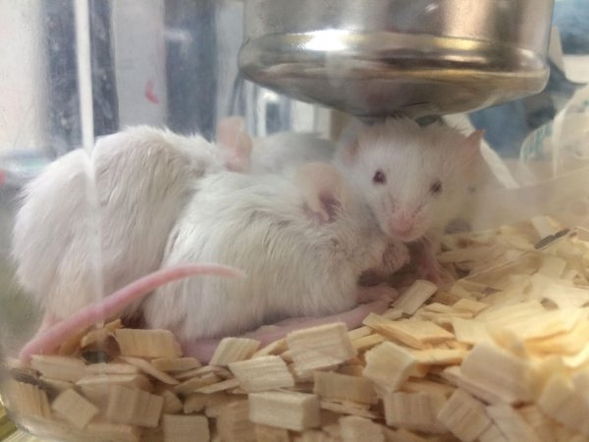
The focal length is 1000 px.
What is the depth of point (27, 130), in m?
0.29
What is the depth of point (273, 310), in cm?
27.3
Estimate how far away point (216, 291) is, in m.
0.27
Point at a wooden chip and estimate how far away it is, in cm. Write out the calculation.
Location: (415, 333)
Endpoints: (378, 329), (454, 336)
Apparent size = √((454 − 378)² + (336 − 329)²) = 76 px
Real size ≈ 1.9 cm
Depth = focal length × real size ÷ apparent size = 1000 × 1.9 ÷ 76 = 25.0 cm
